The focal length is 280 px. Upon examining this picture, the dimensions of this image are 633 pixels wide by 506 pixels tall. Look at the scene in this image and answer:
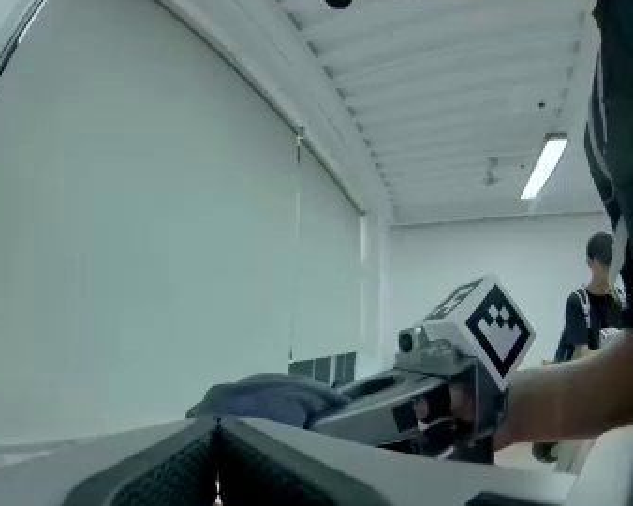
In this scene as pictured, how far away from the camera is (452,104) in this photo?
2.402 meters

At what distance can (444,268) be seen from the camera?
4.289 meters

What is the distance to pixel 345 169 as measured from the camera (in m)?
2.895

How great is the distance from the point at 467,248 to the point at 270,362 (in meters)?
3.851

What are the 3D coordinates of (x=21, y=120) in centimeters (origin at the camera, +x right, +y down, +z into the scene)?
(-77.0, -41.7, 47.0)

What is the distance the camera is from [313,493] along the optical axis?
61 mm

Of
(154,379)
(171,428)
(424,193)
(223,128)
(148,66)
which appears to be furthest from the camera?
(424,193)

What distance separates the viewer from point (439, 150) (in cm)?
307.3

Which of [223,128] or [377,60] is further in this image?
[377,60]

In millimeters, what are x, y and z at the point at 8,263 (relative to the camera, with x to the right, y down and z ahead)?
(-743, 4, 421)

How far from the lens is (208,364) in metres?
1.052

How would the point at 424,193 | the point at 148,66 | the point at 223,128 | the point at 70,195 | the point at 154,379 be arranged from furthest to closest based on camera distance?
1. the point at 424,193
2. the point at 223,128
3. the point at 148,66
4. the point at 154,379
5. the point at 70,195

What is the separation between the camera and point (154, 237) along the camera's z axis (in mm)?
882

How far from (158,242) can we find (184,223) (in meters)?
0.158

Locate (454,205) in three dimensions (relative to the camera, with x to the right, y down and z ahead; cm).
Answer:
(204.5, -70.7, 431.0)

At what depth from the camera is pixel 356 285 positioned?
126.41 inches

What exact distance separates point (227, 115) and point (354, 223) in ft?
7.268

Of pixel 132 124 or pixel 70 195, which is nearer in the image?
pixel 70 195

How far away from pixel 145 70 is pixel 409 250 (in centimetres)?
416.9

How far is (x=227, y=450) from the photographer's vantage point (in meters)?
0.084

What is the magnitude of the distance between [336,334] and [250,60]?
2156 millimetres

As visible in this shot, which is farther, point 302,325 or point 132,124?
point 302,325

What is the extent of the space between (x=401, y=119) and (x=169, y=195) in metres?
2.368
